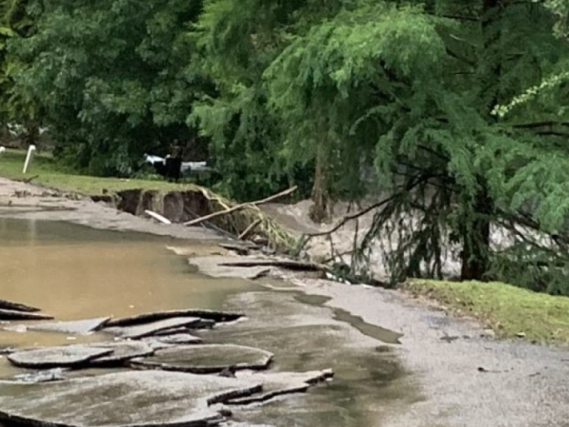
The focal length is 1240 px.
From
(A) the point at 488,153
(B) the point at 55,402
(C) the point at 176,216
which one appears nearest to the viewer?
(B) the point at 55,402

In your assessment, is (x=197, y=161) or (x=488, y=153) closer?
(x=488, y=153)

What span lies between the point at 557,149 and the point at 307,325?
7470mm

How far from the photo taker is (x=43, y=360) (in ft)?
32.5

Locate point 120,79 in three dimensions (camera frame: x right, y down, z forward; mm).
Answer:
(-4409, -3604, 33866)

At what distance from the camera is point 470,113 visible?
18.0 metres

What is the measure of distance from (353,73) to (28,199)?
1375 cm

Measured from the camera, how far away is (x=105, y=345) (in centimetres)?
1068

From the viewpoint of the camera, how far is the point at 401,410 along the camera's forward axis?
8.12 m

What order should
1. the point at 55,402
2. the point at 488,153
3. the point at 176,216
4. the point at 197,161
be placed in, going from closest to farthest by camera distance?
the point at 55,402 → the point at 488,153 → the point at 176,216 → the point at 197,161

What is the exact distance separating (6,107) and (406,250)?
21.0 m

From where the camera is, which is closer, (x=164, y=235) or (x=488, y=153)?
(x=488, y=153)

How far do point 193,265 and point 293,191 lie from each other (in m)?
10.1

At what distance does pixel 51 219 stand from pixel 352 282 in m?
9.08

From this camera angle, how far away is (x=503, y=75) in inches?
746

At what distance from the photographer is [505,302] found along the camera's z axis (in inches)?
522

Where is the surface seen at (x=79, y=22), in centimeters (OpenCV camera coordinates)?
(-545, -508, 3353)

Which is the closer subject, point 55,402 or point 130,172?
point 55,402

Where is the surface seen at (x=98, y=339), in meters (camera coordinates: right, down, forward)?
(-1.67, 1.14, 11.20)

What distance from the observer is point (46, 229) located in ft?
73.2

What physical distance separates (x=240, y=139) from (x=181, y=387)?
20339 millimetres

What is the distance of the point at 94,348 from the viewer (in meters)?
10.4

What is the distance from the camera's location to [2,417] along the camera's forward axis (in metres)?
7.99
